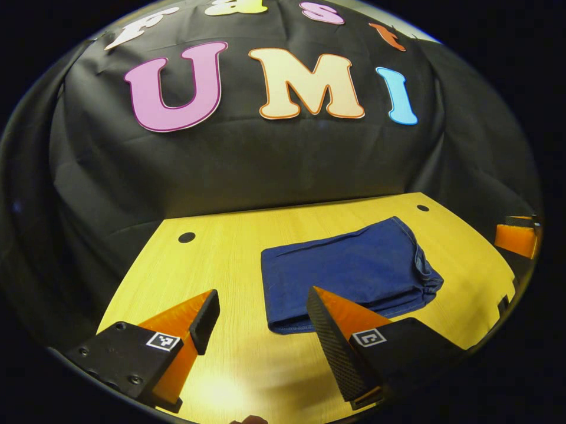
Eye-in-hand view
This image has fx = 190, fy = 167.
From the camera, how far is the spot at (x=211, y=294)? I need it in millimeters.
The spot at (x=211, y=294) sits about 123 millimetres away.
What distance is the spot at (x=365, y=219) from the camera at? I need it in millimeters.
Its depth is about 564 millimetres.
How far away from the viewer does the spot at (x=290, y=221) sit? I need it in millimeters.
Depth: 576 millimetres.
